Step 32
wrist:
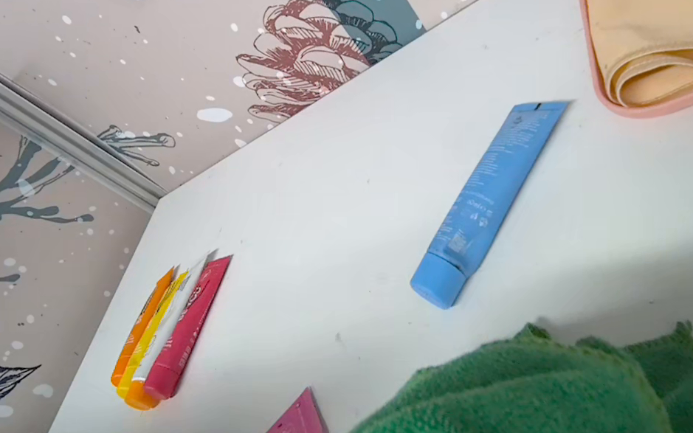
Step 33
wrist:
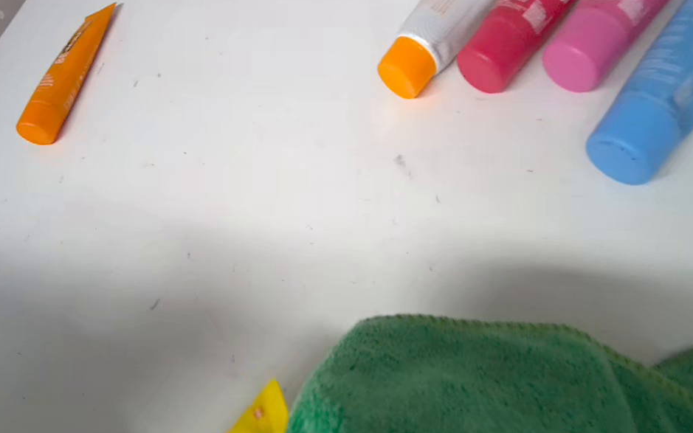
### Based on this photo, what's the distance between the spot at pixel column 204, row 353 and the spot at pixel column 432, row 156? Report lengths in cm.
15.0

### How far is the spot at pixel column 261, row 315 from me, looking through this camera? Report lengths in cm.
25.3

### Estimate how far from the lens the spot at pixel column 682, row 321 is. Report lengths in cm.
18.0

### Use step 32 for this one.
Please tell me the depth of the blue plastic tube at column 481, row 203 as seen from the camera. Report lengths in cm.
30.7

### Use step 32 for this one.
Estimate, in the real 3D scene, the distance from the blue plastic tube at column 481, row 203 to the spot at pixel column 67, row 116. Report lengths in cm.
79.8

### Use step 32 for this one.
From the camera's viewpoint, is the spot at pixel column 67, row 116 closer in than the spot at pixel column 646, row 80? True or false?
false

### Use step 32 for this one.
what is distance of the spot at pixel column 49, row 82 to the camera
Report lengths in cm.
79.3

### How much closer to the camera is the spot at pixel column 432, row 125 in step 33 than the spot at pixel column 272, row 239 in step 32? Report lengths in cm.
26.9

